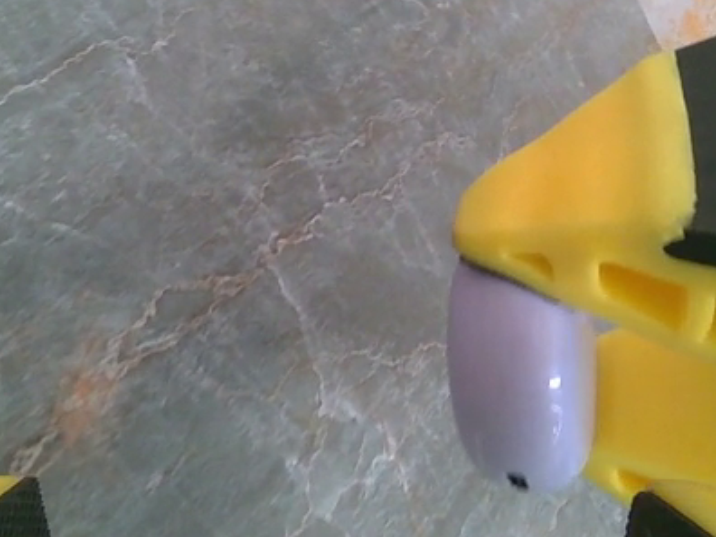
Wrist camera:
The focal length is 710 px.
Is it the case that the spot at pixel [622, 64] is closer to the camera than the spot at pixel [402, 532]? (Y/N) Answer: N
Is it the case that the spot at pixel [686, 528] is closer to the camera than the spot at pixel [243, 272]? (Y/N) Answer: Y
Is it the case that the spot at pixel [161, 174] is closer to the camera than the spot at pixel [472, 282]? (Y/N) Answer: N
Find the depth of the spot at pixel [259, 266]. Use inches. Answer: 7.0
